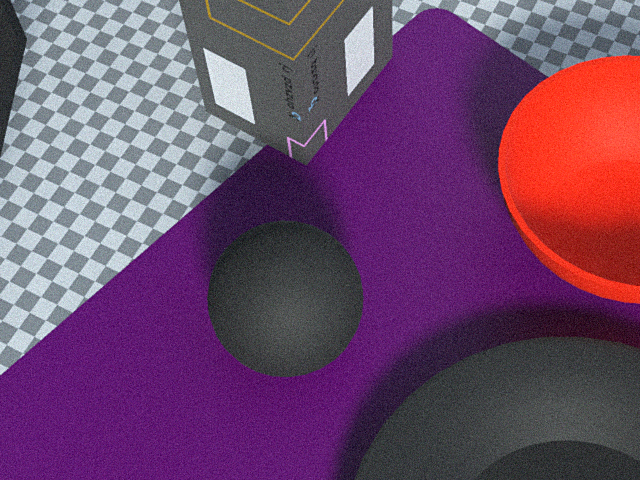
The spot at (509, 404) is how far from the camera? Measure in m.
0.489 m
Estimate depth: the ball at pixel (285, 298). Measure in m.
0.462 m
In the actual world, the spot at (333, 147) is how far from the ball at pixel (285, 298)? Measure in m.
0.132 m
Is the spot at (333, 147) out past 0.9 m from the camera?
No
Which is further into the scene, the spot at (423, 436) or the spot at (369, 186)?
The spot at (369, 186)
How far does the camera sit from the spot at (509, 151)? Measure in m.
0.516 m
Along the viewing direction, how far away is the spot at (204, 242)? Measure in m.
0.550 m
